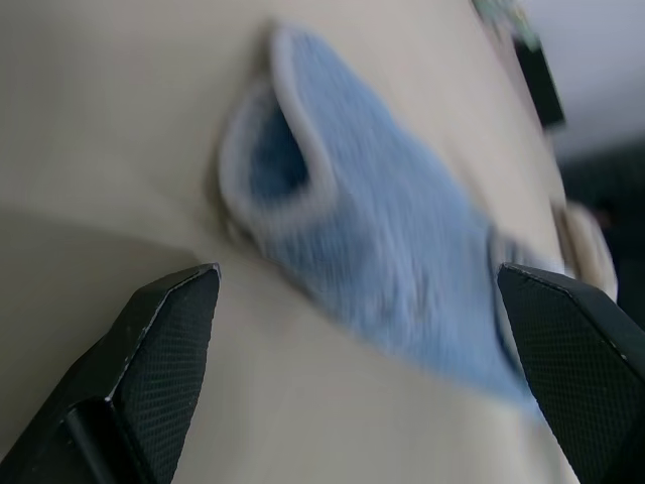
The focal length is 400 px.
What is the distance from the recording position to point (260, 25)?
0.133m

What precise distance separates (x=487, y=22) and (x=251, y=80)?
58.4 cm

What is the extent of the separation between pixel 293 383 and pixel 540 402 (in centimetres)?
6.1

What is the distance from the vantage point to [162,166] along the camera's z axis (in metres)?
0.095

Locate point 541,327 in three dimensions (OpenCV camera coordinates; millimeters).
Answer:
(45, 17, 82)

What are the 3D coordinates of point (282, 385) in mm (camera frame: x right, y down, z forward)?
(-11, 39, 109)

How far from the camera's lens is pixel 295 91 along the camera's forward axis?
11.6 cm

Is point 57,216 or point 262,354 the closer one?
point 57,216

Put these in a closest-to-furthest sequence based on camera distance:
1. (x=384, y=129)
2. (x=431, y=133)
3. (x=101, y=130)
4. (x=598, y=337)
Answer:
(x=598, y=337) → (x=101, y=130) → (x=384, y=129) → (x=431, y=133)

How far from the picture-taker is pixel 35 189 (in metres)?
0.072

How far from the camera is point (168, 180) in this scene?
95 millimetres

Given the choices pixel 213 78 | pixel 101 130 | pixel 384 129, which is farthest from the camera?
pixel 384 129

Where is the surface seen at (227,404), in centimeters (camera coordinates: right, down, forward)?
(-2.2, 3.8, 9.3)

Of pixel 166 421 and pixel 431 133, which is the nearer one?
pixel 166 421

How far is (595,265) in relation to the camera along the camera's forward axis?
56.1cm

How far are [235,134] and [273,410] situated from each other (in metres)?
0.075

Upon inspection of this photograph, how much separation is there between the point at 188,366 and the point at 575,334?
2.81 inches

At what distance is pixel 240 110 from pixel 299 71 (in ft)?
0.084

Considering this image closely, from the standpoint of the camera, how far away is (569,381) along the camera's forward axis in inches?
2.83

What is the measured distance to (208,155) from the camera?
104 mm

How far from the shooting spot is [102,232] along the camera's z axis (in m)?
0.081

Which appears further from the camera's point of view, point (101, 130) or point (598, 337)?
point (101, 130)

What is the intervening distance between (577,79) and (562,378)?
3.348ft
